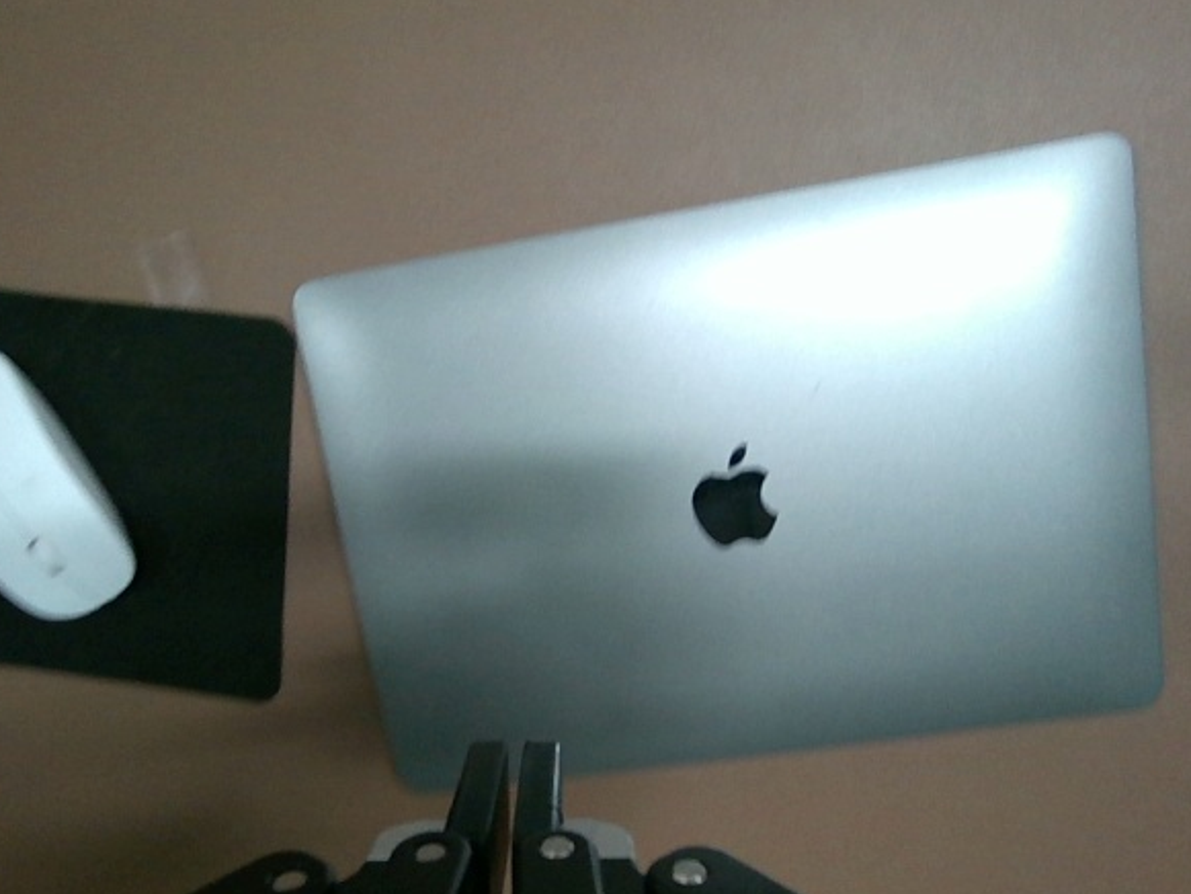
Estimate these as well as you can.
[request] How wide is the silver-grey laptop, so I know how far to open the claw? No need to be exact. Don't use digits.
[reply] Eight inches.
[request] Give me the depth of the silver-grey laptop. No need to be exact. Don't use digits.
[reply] Twelve inches.
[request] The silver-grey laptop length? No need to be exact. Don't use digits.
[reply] Twelve inches.
